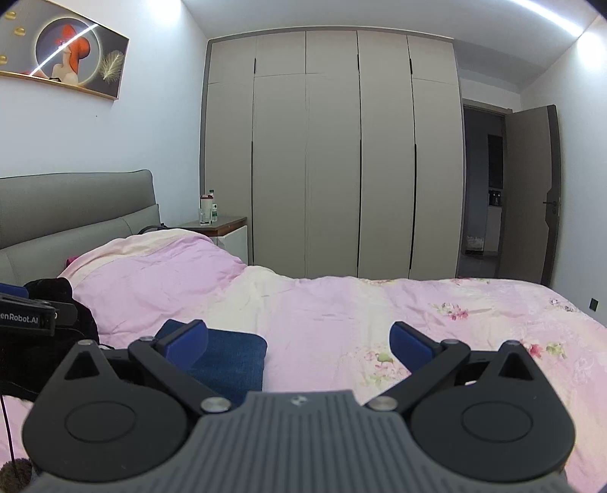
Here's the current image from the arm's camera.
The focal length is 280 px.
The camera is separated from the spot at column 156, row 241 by 1042 millimeters.
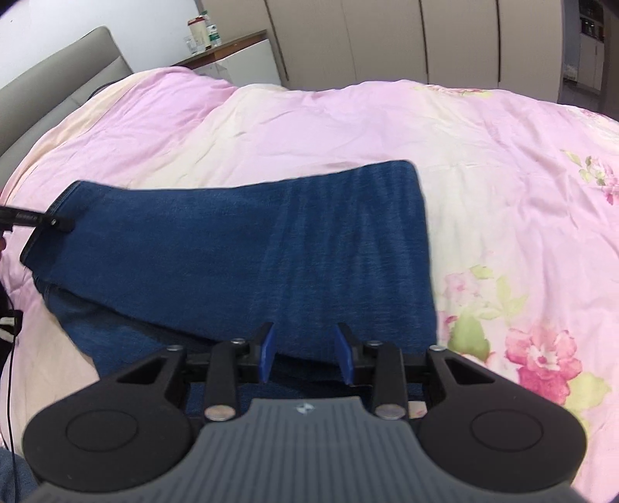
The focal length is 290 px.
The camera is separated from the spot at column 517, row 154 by 299 millimeters.
